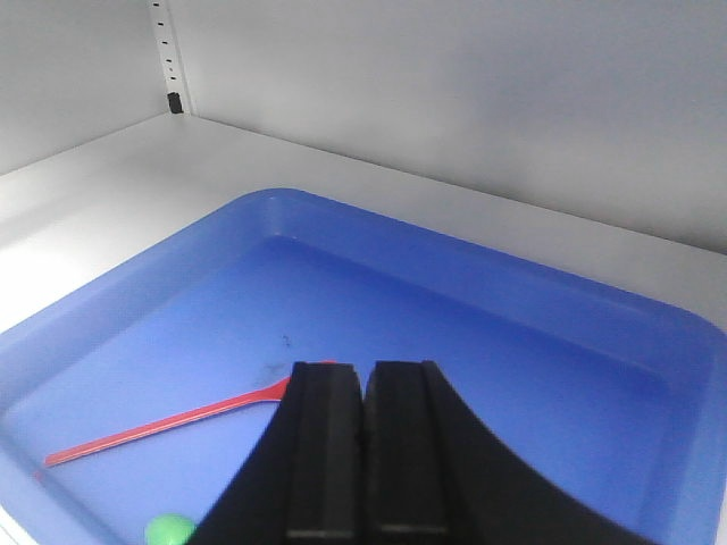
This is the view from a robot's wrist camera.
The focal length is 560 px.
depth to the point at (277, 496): 7 cm
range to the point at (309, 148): 58 cm
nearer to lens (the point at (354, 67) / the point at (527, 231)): the point at (527, 231)
